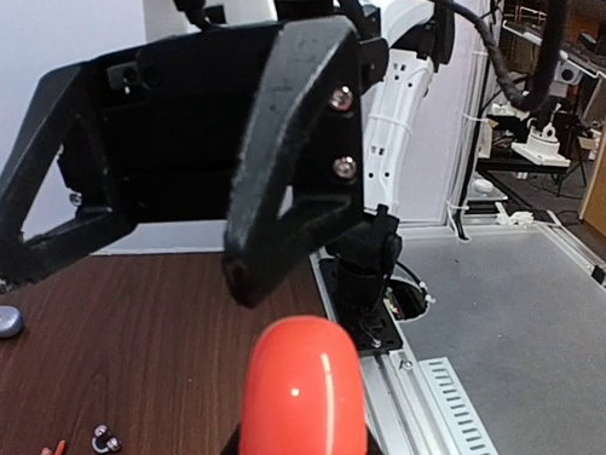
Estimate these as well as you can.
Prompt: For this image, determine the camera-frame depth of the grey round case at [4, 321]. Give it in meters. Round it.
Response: 0.43 m

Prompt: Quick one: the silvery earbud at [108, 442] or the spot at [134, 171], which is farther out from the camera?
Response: the silvery earbud at [108, 442]

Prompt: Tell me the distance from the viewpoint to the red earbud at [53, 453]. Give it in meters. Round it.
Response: 0.30 m

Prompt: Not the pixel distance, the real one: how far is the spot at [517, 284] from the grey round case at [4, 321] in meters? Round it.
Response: 0.75 m

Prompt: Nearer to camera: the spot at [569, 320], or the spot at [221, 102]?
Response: the spot at [221, 102]

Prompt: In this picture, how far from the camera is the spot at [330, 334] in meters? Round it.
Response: 0.07 m

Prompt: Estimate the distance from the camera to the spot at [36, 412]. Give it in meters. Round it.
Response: 0.34 m

